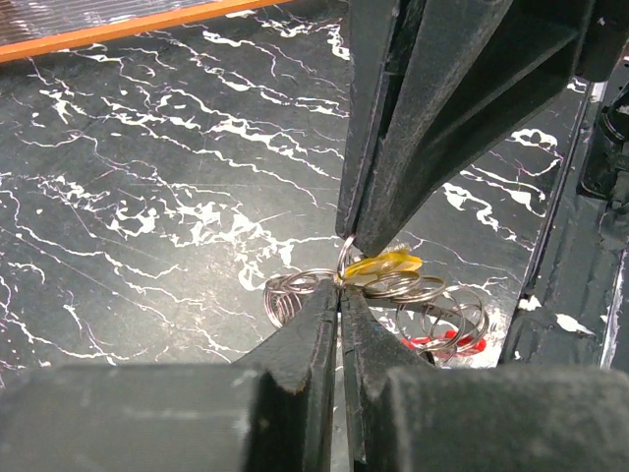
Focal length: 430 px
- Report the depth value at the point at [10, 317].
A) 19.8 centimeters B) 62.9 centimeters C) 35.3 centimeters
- C) 35.3 centimeters
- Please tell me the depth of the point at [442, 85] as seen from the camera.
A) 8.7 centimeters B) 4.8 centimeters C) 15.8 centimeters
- A) 8.7 centimeters
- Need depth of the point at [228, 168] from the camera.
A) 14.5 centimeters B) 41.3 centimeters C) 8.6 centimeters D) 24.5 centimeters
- B) 41.3 centimeters
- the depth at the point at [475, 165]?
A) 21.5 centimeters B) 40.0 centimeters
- B) 40.0 centimeters
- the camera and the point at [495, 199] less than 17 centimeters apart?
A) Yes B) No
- B) No
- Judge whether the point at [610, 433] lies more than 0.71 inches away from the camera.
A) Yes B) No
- A) Yes
